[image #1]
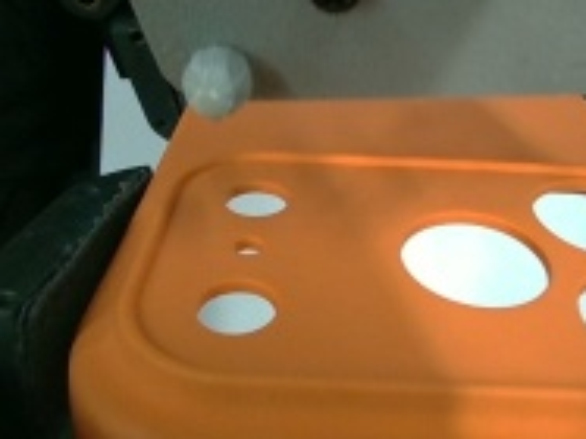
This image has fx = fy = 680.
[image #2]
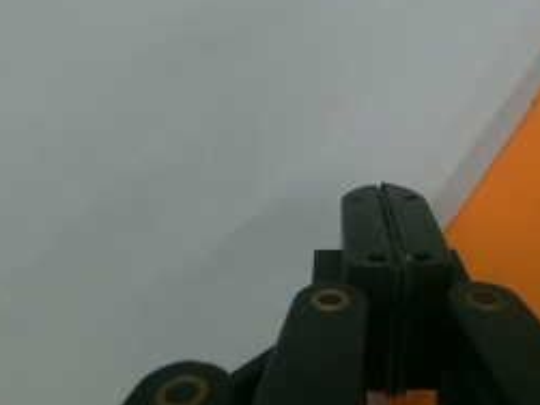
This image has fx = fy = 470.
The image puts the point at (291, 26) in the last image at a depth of 146 mm.
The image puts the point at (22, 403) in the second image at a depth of 118 mm.
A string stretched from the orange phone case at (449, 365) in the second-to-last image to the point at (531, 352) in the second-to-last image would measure 8 mm.
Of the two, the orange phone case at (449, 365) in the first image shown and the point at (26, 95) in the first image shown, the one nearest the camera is the orange phone case at (449, 365) in the first image shown.
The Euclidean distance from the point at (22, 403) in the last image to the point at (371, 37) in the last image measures 135 mm.
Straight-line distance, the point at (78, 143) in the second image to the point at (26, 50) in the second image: 40 mm.
